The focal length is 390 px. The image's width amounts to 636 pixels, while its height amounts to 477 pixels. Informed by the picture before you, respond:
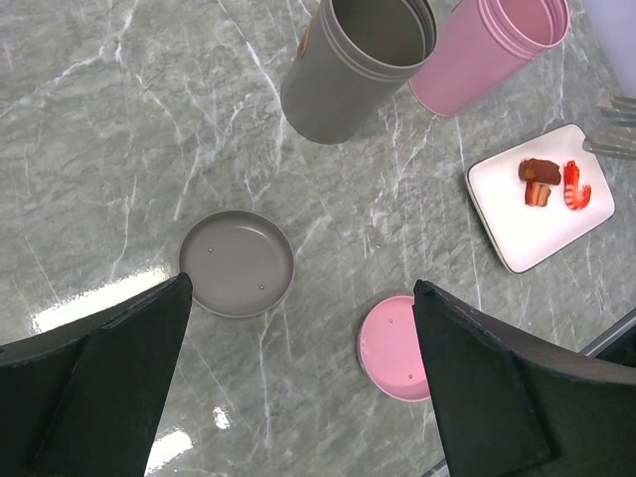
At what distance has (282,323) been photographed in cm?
41.0

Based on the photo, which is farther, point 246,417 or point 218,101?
point 218,101

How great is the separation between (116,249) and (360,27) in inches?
12.88

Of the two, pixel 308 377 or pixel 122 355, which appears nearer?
pixel 122 355

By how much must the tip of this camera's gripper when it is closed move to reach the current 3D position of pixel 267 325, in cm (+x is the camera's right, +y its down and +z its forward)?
(-4.5, 7.0, 25.5)

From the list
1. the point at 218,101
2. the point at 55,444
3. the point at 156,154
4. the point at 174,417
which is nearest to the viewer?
the point at 55,444

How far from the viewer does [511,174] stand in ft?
1.78

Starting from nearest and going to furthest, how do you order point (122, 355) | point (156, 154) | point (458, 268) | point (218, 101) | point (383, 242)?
point (122, 355) < point (156, 154) < point (218, 101) < point (383, 242) < point (458, 268)

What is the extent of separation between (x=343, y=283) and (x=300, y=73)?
0.23 meters

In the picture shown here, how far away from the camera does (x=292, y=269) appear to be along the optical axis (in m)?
0.40

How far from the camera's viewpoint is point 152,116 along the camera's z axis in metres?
0.40

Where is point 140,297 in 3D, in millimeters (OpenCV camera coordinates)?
(-55, 18, 120)

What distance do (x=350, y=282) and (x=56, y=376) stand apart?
38.1cm

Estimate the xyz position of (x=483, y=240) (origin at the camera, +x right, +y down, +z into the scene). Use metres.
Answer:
(0.224, 0.000, 0.520)

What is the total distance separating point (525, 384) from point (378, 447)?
406mm

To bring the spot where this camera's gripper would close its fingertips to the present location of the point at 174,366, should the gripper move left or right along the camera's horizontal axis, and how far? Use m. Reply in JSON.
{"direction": "left", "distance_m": 0.044}

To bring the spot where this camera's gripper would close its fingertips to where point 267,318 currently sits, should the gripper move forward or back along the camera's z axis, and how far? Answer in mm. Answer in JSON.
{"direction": "forward", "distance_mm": 256}

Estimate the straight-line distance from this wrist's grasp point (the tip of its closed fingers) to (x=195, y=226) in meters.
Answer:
0.25

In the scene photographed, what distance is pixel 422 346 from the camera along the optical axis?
13.5cm

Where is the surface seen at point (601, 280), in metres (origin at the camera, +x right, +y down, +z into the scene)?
(0.434, 0.061, 0.586)

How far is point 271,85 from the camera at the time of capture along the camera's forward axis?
1.488 feet

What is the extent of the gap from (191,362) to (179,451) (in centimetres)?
8.0

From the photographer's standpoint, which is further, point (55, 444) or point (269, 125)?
point (269, 125)

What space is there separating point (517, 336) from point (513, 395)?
0.85 inches

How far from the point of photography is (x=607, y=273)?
1.945 ft

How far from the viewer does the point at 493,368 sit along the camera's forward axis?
0.08m

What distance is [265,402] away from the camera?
39.0 cm
